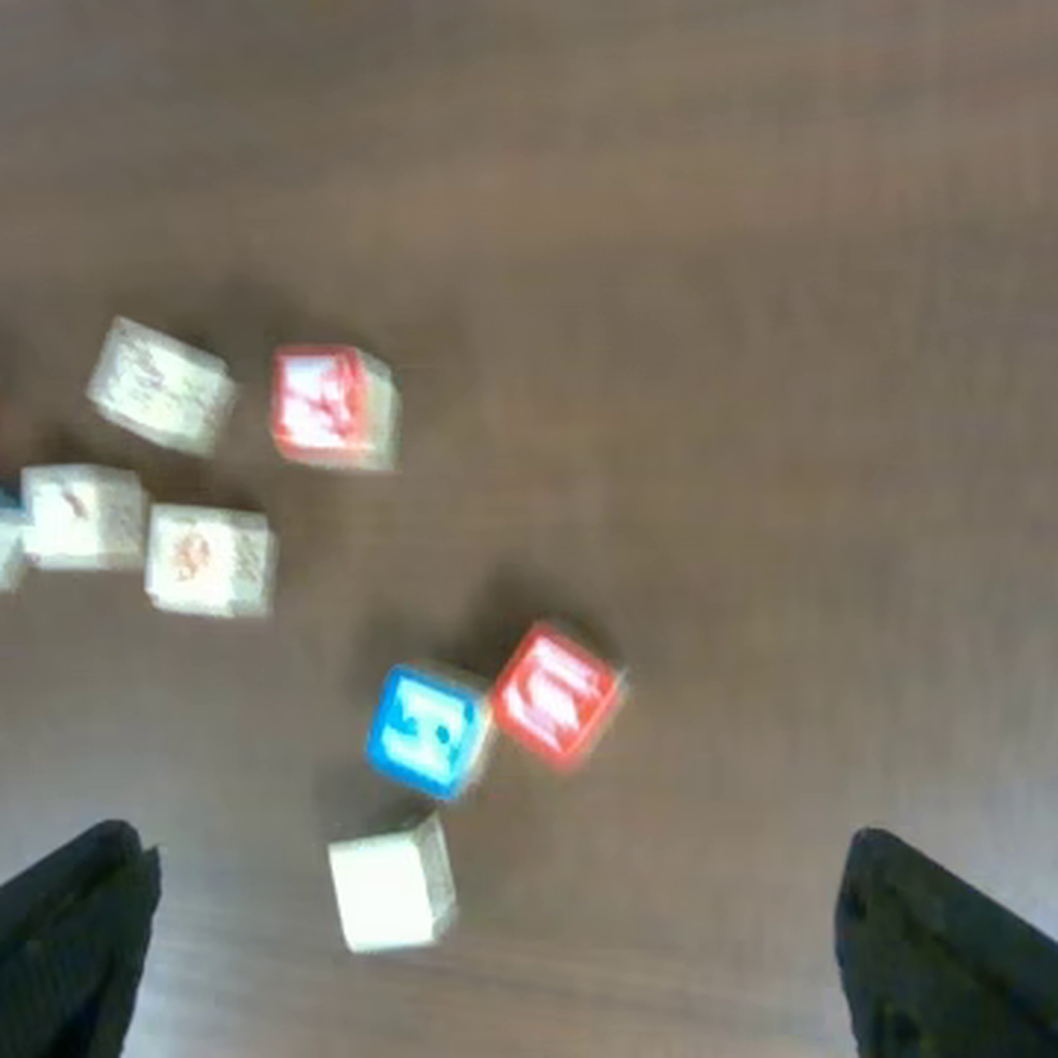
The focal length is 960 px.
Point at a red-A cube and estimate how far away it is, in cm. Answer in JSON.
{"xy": [559, 692], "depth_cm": 28.9}
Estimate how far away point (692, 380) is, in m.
0.317
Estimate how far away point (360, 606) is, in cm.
34.1
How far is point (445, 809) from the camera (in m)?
0.328
